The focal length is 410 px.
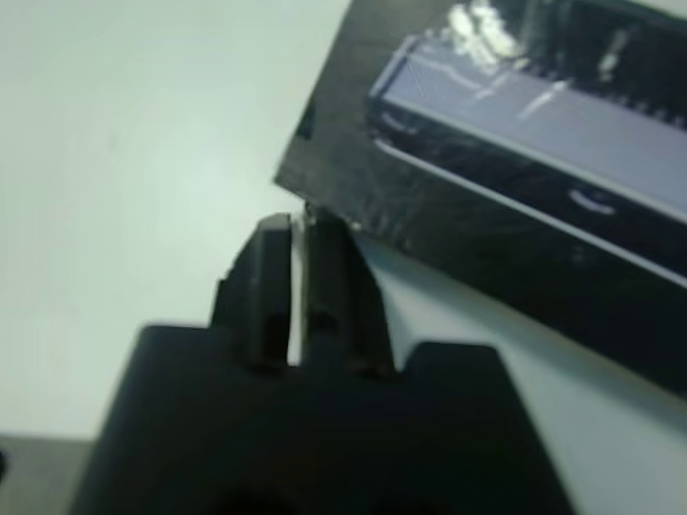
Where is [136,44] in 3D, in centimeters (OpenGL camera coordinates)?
(-6.8, 7.1, -13.1)

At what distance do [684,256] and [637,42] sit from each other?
0.038 meters

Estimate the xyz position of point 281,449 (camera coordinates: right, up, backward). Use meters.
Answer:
(-0.007, -0.021, -0.044)

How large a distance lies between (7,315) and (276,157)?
142 mm

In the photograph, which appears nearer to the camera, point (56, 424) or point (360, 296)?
point (360, 296)

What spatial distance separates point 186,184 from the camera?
129mm

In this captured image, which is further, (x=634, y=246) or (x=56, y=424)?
(x=56, y=424)

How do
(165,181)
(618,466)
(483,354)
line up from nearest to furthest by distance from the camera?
(483,354) < (618,466) < (165,181)

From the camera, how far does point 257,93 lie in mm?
119

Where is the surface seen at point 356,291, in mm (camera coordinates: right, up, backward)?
(2, -6, -78)

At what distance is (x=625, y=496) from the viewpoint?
4.02 inches

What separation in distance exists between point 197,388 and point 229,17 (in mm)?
114

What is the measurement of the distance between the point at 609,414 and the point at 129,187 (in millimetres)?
151

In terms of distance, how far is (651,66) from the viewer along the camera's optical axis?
3.01 inches

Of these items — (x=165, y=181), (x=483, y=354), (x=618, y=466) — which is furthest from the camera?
(x=165, y=181)

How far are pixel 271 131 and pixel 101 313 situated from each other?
0.093m

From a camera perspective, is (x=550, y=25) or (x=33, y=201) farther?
(x=33, y=201)

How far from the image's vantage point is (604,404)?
0.101m

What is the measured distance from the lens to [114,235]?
14.0 cm

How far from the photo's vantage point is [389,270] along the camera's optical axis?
11.0 cm

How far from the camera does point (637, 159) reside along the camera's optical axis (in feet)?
0.254

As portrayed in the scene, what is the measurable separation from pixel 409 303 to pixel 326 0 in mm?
84

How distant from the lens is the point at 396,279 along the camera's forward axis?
0.110 metres
